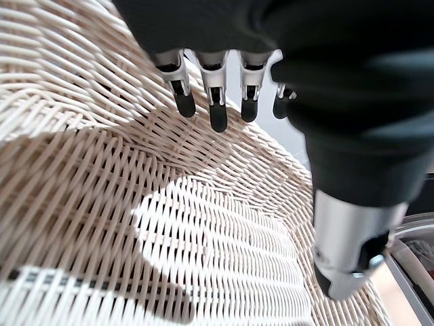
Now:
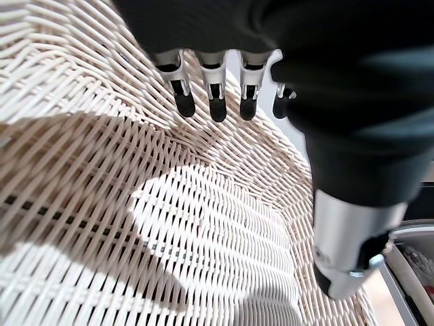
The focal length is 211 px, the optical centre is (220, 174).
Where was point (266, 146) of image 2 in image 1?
[262, 158]
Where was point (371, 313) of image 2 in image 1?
[387, 318]
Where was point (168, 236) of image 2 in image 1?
[172, 274]
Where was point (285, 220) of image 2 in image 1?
[289, 228]
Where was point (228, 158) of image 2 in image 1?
[225, 175]
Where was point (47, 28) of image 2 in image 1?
[16, 67]
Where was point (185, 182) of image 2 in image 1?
[183, 208]
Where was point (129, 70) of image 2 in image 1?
[111, 99]
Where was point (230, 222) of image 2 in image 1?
[235, 242]
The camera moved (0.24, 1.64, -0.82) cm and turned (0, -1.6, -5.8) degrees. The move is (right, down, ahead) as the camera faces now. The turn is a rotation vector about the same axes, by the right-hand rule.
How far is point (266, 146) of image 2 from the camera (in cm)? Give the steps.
In image 1: (262, 158)
Lens distortion: small
Corrected for the turn = (262, 158) rotated by (0, 1.6, 5.8) degrees = (270, 163)
Shift in y = 163 - 146 = 17 px
Pixels from centre = 163 - 174 = -11 px
Depth = (focal length * move down - pixels from centre * move ahead) / shift = (211 * 1.64 - (-11) * (-0.82)) / 17 = (346.04 - 9.02) / 17 = 337.02 / 17 = 19.8 cm
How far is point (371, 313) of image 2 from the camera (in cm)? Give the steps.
In image 1: (387, 318)
Lens distortion: small
Corrected for the turn = (387, 318) rotated by (0, 1.6, 5.8) degrees = (381, 338)
Shift in y = 338 - 313 = 25 px
Pixels from centre = 338 - 174 = 164 px
Depth = (focal length * move down - pixels from centre * move ahead) / shift = (211 * 1.64 - 164 * (-0.82)) / 25 = (346.04 - (-134.48)) / 25 = 480.52 / 25 = 19.2 cm
